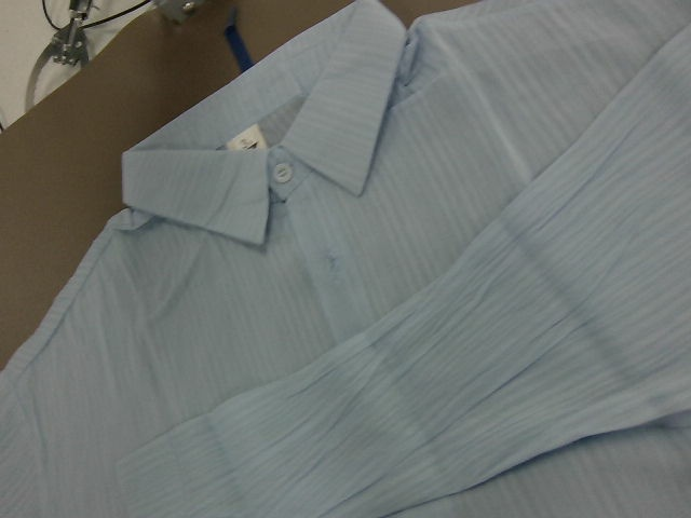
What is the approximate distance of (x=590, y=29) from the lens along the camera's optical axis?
269mm

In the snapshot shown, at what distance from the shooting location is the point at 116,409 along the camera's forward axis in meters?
0.332

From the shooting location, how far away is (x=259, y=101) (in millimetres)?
332

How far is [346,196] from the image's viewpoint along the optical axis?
30.1 cm

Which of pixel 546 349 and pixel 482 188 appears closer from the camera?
pixel 546 349

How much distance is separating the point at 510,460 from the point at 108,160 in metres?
0.335

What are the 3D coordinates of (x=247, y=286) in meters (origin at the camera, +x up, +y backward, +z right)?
(-0.018, -0.314, -0.062)

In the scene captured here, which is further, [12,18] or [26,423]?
[12,18]

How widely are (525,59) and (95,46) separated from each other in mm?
454

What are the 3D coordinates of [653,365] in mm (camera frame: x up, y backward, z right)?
(-50, -229, 141)

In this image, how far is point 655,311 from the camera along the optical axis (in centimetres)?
23.4

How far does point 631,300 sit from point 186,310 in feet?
0.843

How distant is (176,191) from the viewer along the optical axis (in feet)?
1.114

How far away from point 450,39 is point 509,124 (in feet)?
0.210

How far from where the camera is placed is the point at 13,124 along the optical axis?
0.415 meters

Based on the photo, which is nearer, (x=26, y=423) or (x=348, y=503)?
(x=348, y=503)

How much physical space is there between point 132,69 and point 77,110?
0.058 m

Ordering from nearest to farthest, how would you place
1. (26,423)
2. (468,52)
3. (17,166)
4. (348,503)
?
(348,503) → (468,52) → (26,423) → (17,166)

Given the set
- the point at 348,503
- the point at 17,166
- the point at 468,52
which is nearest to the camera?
the point at 348,503

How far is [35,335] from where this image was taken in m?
0.368

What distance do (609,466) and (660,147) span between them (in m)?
0.155

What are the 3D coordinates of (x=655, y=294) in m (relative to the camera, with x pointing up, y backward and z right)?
(-0.017, -0.236, 0.146)

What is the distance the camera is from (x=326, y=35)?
32.4 centimetres
